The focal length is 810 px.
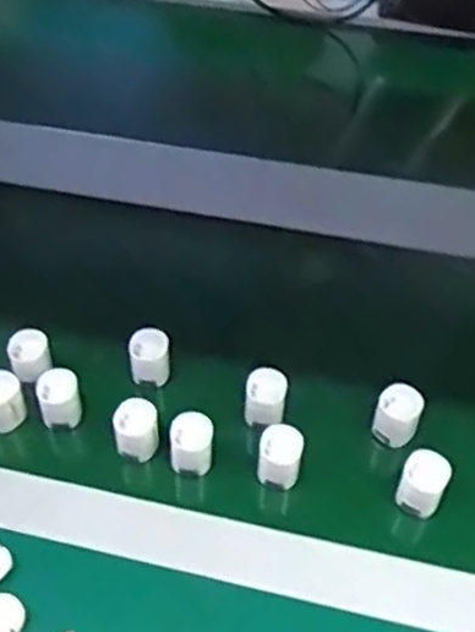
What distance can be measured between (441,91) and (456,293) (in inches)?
10.83

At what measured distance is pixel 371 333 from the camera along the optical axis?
113.7 centimetres

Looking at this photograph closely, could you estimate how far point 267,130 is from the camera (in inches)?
43.45

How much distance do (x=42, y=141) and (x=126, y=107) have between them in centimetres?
41.3

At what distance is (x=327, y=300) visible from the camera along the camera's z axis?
1110mm

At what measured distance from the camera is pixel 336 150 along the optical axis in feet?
3.68

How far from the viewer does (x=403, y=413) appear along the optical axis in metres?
0.59

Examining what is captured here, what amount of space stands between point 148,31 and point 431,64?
1.405 ft

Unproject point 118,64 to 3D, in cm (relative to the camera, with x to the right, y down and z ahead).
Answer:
(-18.8, -39.7, 125.6)

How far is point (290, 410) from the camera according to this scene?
1.955 feet

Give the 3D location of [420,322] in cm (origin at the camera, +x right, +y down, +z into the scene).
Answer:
(25.5, 0.9, 114.3)

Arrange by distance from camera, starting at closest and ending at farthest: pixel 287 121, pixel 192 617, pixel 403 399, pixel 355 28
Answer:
pixel 192 617
pixel 403 399
pixel 355 28
pixel 287 121

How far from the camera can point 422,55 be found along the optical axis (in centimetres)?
104.6

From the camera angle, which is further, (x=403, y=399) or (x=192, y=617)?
(x=403, y=399)

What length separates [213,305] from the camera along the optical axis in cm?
101.7

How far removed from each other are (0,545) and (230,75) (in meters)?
0.73

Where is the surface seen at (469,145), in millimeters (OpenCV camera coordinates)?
(331, -244, 1160)

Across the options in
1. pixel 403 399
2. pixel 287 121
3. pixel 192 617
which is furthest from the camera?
pixel 287 121

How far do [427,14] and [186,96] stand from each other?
0.34 m

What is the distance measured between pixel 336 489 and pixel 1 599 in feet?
0.80

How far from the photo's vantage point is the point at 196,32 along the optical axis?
103.5 centimetres

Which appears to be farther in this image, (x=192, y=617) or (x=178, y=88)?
(x=178, y=88)

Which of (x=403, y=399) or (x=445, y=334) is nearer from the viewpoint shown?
(x=403, y=399)
